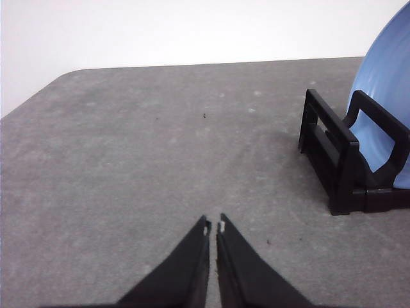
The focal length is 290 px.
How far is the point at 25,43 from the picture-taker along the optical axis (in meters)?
0.685

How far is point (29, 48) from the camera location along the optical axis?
0.690 m

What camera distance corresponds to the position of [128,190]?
323mm

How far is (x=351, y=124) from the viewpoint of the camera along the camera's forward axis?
337 mm

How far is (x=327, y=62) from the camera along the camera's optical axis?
0.656 m

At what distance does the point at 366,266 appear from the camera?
23.0cm

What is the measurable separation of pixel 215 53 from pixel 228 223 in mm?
631

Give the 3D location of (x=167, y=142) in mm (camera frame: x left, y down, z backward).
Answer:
(64, -15, -404)

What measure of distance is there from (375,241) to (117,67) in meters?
0.658

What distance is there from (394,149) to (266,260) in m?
0.151

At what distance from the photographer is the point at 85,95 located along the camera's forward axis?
22.58 inches

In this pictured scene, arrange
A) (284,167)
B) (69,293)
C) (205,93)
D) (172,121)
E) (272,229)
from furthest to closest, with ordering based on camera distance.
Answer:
(205,93), (172,121), (284,167), (272,229), (69,293)

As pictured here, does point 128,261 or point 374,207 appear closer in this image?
point 128,261

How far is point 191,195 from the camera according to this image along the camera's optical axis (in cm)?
30.9

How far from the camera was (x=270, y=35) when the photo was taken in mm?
663

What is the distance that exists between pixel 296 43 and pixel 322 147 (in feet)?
1.477

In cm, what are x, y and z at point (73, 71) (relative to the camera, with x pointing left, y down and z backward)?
(33.9, -19.7, -70.9)

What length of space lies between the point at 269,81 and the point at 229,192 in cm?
34.4

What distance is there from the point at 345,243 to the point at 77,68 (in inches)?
27.62

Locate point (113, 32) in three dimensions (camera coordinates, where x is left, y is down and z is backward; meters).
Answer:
(0.229, -0.276, -0.669)

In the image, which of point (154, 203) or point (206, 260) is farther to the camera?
point (154, 203)

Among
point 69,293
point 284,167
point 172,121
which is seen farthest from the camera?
point 172,121
